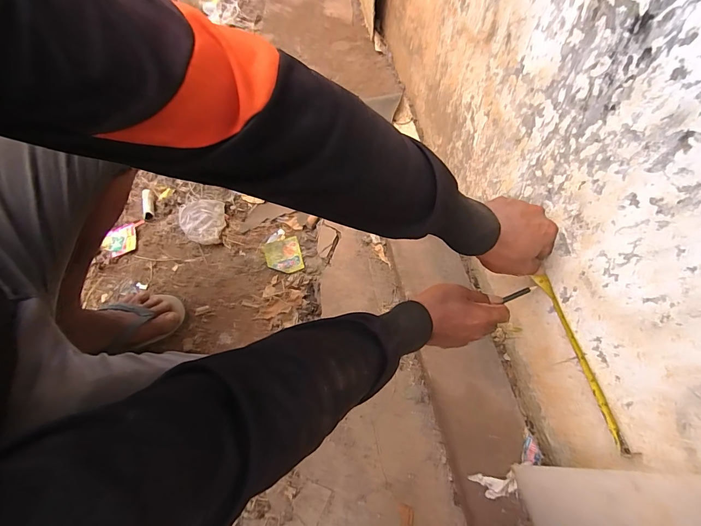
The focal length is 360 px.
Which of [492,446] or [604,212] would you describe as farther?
[492,446]

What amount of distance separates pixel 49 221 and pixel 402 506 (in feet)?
2.012

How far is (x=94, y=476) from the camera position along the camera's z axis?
174mm

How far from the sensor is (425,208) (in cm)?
31.6

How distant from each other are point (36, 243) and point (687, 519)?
0.716 metres

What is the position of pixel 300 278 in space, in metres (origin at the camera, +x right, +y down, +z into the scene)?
(-0.104, 0.031, 0.742)

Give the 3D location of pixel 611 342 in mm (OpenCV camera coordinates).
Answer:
(270, 83, 368)

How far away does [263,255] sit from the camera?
768 mm

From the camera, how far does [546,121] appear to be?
405 mm

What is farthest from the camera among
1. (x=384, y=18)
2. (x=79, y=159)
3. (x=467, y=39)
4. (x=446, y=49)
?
(x=384, y=18)

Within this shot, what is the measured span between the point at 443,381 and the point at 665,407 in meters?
0.271

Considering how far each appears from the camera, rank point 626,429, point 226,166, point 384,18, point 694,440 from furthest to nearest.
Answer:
point 384,18, point 626,429, point 694,440, point 226,166

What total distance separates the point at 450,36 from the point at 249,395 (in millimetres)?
646

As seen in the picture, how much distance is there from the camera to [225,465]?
22.2 centimetres

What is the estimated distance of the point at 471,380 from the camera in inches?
21.19

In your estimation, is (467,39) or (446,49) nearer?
(467,39)

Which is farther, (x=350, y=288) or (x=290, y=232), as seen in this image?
(x=290, y=232)

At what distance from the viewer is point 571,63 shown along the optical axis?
1.166ft

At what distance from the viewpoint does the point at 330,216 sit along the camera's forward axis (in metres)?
0.338

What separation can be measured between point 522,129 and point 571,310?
9.12 inches

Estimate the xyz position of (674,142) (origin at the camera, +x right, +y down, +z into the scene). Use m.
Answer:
(0.246, -0.092, 0.270)

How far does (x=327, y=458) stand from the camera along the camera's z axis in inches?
21.83

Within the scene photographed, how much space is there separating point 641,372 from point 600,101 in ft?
0.849
